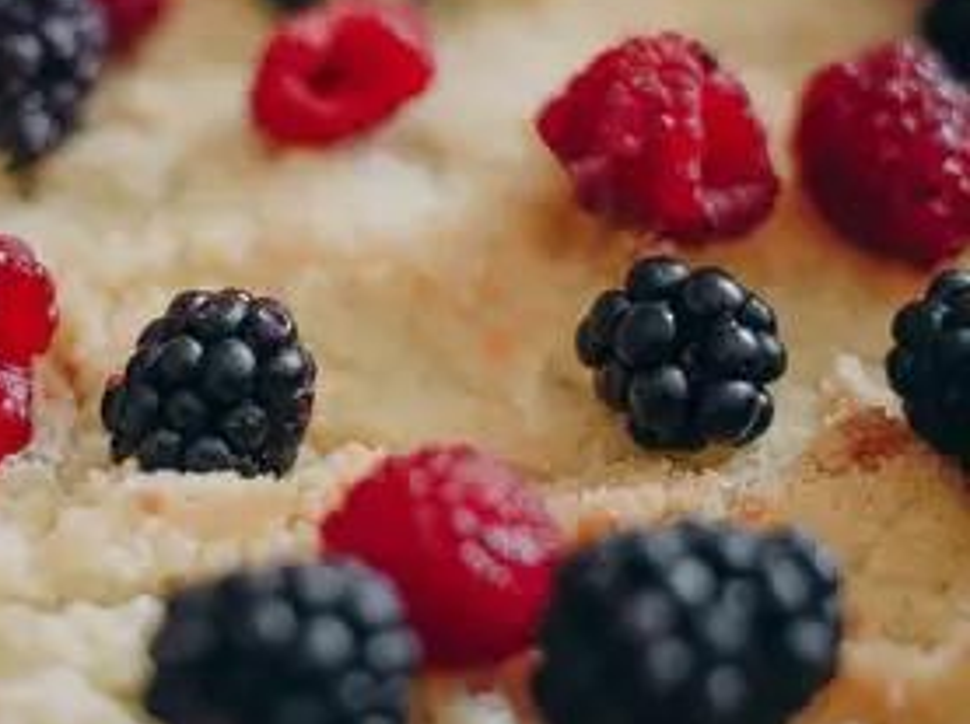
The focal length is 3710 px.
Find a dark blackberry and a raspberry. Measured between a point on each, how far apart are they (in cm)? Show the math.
Dark blackberry: at (684, 648), depth ≈ 25.2 cm
Raspberry: at (663, 141), depth ≈ 30.2 cm
Gap across the image ≈ 3.6 cm
Depth gap = 30.2 - 25.2 = 5.0 cm
Distance = sqrt(gap across the image^2 + depth gap^2) = sqrt(3.6^2 + 5.0^2) = 6.2 cm
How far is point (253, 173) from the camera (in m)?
0.32
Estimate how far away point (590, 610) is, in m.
0.26
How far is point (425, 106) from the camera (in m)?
0.33
